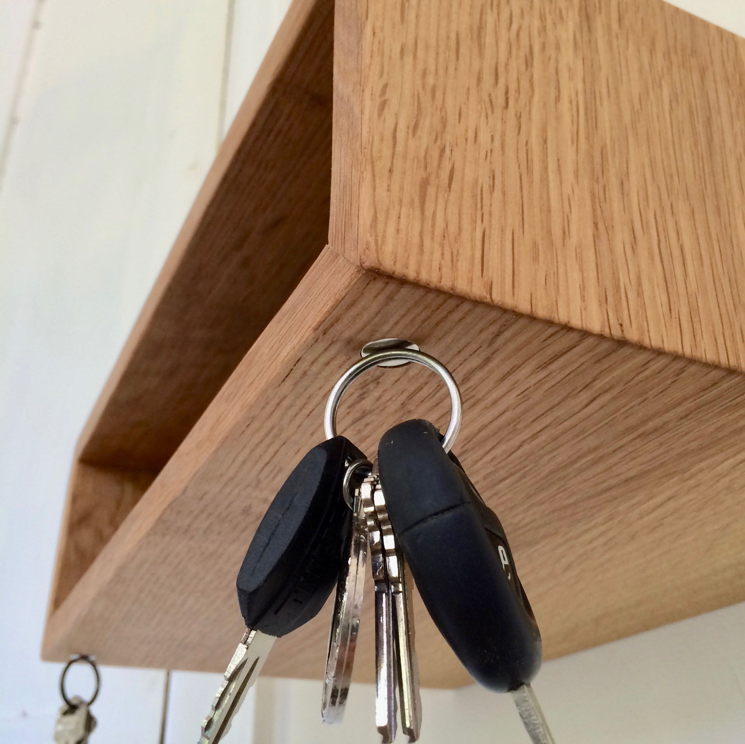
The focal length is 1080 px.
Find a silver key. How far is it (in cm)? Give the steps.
Pixel: (345, 616)
Edge pixels: (332, 722), (366, 462)
Size in pixels = √((366 - 332)² + (722 - 462)²) = 262 px
Real size ≈ 6.0 cm
Distance from the camera = focal length × real size / size in pixels = 1080 × 6.0 / 262 = 24.7 cm
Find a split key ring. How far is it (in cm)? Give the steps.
Pixel: (393, 358)
Edge pixels: (335, 385), (459, 390)
Size in pixels = √((459 - 335)² + (390 - 385)²) = 124 px
Real size ≈ 2.7 cm
Distance from the camera = focal length × real size / size in pixels = 1080 × 2.7 / 124 = 23.5 cm
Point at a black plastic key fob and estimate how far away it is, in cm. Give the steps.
Pixel: (458, 558)
Edge pixels: (395, 427), (518, 686)
Size in pixels = √((518 - 395)² + (686 - 427)²) = 287 px
Real size ≈ 5.8 cm
Distance from the camera = focal length × real size / size in pixels = 1080 × 5.8 / 287 = 21.8 cm
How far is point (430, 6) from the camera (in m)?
0.250
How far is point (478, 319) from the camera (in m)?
0.225
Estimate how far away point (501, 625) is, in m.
0.217
